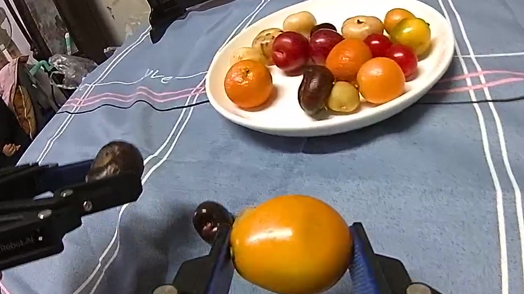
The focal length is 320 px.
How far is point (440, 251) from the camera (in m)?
0.17
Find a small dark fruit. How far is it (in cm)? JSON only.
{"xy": [210, 217], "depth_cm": 21.1}
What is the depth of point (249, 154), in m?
0.28
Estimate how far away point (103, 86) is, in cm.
50.4
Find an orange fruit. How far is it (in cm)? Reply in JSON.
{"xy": [291, 242], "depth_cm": 10.0}
